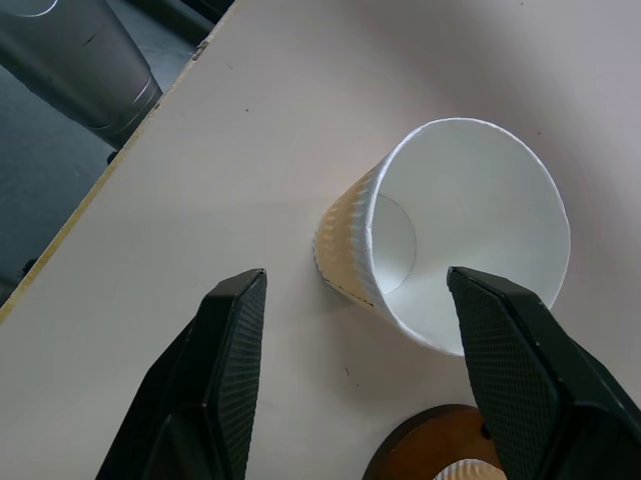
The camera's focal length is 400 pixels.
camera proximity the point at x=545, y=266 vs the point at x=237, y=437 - The point at x=237, y=437.
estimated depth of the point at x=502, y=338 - 7.5 cm.
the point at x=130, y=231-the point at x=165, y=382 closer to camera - The point at x=165, y=382.
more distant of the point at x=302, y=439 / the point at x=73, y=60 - The point at x=73, y=60.
